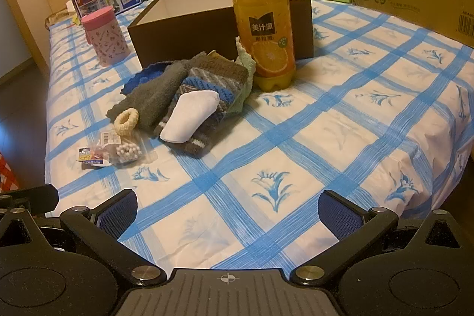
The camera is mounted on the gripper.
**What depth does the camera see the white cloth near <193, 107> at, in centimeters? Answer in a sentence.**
Along the camera's viewing axis, the white cloth near <193, 107> is 36.5 cm out.

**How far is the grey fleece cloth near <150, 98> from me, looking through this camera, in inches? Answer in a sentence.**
The grey fleece cloth near <150, 98> sits 16.8 in from the camera.

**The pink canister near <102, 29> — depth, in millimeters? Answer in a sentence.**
From where the picture was taken, the pink canister near <102, 29> is about 611 mm away.

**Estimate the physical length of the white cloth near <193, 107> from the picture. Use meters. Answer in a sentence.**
The maximum extent of the white cloth near <193, 107> is roughly 0.091 m.

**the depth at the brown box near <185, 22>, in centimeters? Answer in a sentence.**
The camera is separated from the brown box near <185, 22> by 47.5 cm.

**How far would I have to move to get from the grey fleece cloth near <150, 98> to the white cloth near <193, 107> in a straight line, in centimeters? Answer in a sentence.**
The vector from the grey fleece cloth near <150, 98> to the white cloth near <193, 107> has a length of 10.0 cm.

